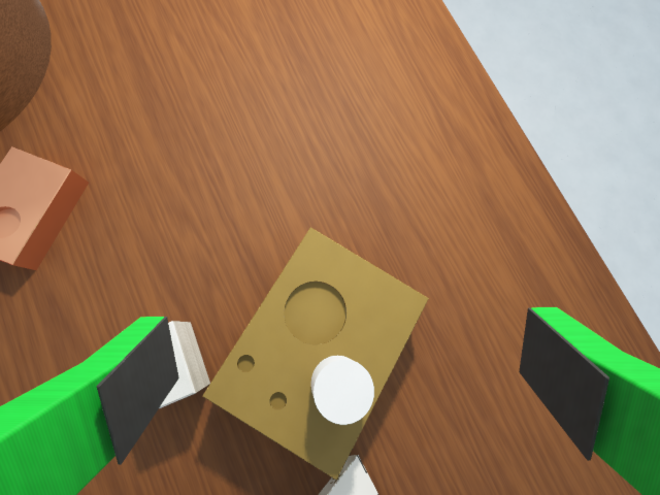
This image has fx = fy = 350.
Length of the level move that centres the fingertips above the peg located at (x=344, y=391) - 1.3 inches
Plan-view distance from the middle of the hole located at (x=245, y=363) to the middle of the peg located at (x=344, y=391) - 2.4 inches
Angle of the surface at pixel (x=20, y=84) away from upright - 9 degrees
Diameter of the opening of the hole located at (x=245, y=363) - 0.4 inches
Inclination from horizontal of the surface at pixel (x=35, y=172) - 0 degrees
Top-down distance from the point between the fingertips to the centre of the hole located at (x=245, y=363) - 1.9 inches
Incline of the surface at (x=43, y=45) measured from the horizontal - 81 degrees
